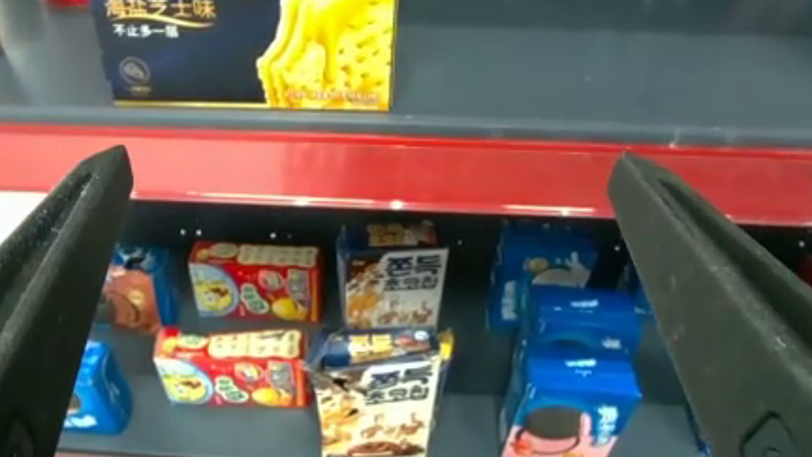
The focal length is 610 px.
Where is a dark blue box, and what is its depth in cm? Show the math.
Pixel: (252, 4)
Endpoints: (91, 0), (396, 5)
Size in the image = sqrt((396 - 91)^2 + (5 - 0)^2) = 305 px
Actual size: about 16.0 cm
Distance from the camera = focal length * actual size / size in the image = 610 * 16.0 / 305 = 32.0 cm
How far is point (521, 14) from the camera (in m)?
0.440
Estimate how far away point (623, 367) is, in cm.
54.1
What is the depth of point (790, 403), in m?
0.074
